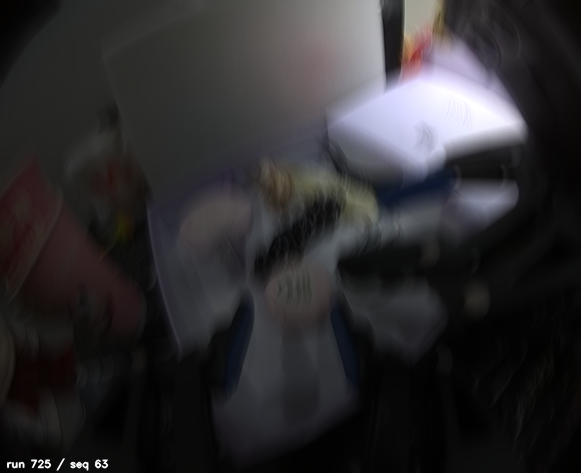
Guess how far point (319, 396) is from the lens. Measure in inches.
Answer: The camera is 4.9 inches from point (319, 396).
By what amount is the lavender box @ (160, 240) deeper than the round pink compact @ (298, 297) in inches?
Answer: Depth difference is 1.0 inches.
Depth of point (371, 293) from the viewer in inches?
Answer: 6.1 inches or so.
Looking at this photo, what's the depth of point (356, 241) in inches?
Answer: Depth: 7.0 inches.
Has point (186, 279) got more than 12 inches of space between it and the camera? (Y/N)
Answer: N
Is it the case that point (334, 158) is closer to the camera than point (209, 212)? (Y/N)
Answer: N
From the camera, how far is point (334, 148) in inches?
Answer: Its depth is about 9.6 inches.
